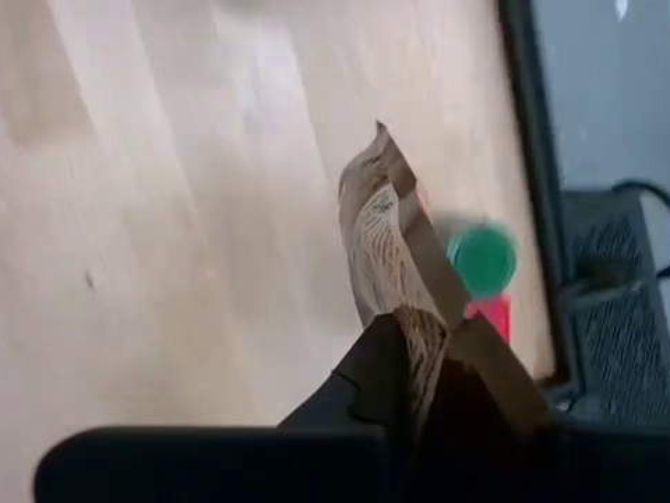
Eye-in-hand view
Question: I need to know: is the spot at <574, 345> over 80 centimetres from the camera?
Answer: no

Question: Say whether the brown packet located at <392, 266> is located less than 5 centimetres from the camera that shot this.
Answer: no

Question: farther from camera: the spot at <457, 379> or the spot at <507, 222>?
Answer: spot at <507, 222>

